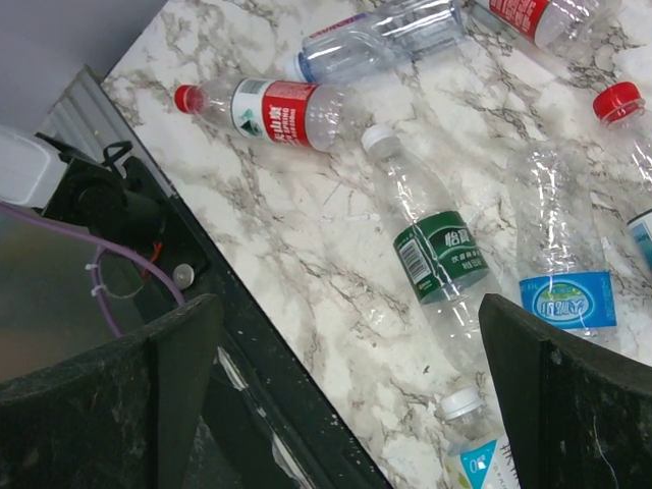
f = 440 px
Prompt: Would someone who claims the bottle at (449, 275) lies left of the image centre be mistaken?
Response: yes

Prompt: Is the bottle at (449, 275) lost if only the right half of the frame is kept?
Response: no

